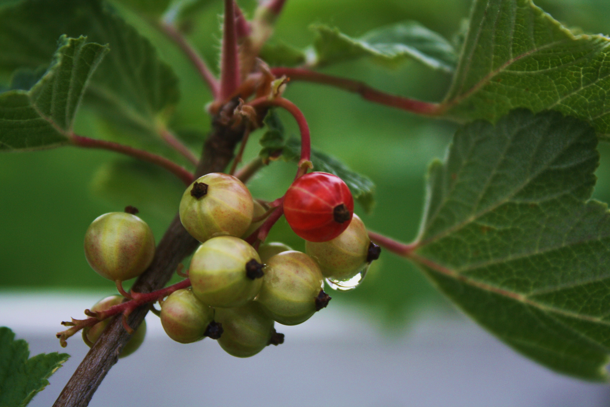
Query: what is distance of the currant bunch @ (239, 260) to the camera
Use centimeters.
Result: 7.7 cm
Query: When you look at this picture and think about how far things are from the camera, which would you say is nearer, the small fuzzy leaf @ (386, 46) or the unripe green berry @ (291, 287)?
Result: the unripe green berry
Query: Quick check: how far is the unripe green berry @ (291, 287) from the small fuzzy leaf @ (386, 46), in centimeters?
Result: 5.6 cm
